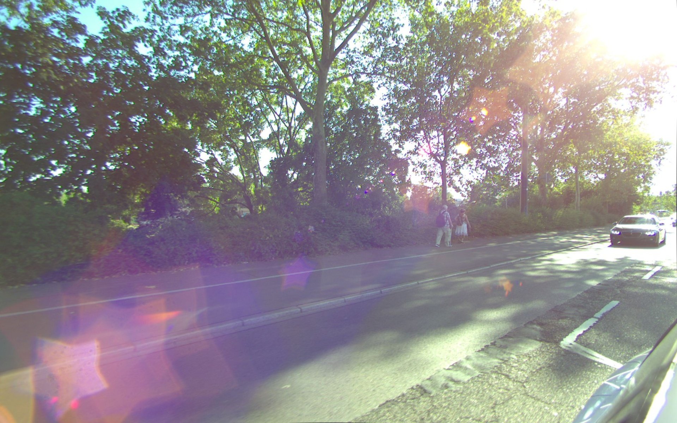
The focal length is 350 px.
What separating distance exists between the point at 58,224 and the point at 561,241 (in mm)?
18486

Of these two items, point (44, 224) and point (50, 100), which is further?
point (50, 100)

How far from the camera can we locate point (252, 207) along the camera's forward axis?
2037cm

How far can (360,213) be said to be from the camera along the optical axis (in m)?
12.7

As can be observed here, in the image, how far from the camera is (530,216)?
22676 millimetres

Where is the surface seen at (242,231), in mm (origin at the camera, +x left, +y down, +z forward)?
(2526, 632, 9641)

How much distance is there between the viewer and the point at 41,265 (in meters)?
6.73

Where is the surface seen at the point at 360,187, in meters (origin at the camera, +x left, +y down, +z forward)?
(-1.04, -0.75, 13.84)

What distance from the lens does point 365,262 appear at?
926 centimetres

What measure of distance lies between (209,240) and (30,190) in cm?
476

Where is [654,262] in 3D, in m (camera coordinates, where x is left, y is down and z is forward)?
(-9.28, 1.54, 10.13)

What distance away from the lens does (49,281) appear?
666 centimetres

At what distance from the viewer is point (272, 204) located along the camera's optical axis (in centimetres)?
1154

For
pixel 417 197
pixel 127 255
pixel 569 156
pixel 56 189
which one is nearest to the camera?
pixel 127 255

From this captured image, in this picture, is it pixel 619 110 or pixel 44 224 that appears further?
pixel 619 110

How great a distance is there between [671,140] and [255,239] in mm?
55479

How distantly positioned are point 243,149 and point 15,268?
16.1 m

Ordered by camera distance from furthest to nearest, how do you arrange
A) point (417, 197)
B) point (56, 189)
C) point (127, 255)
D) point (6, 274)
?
point (417, 197) → point (56, 189) → point (127, 255) → point (6, 274)

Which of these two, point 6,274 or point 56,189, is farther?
point 56,189

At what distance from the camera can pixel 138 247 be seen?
7828 mm

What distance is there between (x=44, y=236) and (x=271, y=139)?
20304mm

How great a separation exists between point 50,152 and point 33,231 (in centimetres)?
384

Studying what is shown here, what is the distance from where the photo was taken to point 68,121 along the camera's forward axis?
7787mm
